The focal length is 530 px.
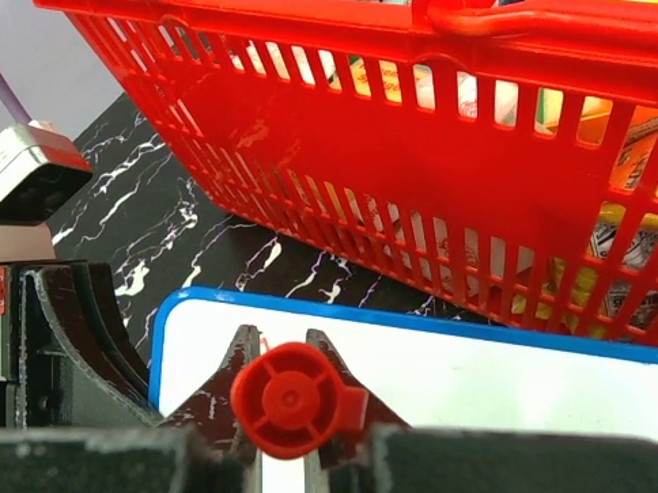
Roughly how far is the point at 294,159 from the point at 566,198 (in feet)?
0.524

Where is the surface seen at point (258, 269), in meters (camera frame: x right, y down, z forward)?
(-0.059, 0.019, 0.441)

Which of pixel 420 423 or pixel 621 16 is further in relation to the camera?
pixel 420 423

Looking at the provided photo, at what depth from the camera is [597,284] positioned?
25.9cm

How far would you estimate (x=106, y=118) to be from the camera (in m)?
0.644

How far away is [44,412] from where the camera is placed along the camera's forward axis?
0.736ft

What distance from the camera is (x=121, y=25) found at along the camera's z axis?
0.303 metres

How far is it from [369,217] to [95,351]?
0.590ft

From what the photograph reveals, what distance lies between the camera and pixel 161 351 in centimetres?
23.3

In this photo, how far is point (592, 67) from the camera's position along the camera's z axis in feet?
0.530

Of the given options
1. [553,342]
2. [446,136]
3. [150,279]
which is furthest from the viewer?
[150,279]

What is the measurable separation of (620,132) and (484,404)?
0.106m

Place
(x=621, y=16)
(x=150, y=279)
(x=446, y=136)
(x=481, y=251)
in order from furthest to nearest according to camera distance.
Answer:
(x=150, y=279) > (x=481, y=251) > (x=446, y=136) > (x=621, y=16)

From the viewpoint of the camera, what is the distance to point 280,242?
455 mm

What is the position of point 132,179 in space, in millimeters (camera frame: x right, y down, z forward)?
(-209, -71, 556)

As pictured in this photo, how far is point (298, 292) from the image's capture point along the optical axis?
0.417 metres

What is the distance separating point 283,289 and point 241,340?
295 millimetres

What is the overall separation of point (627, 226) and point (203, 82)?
0.230 metres

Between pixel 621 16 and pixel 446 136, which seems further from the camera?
pixel 446 136

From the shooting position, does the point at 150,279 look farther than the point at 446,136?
Yes

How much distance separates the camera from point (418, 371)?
205 mm

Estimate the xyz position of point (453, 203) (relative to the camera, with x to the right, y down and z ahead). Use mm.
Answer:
(62, -21, 272)

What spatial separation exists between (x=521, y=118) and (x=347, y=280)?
230mm
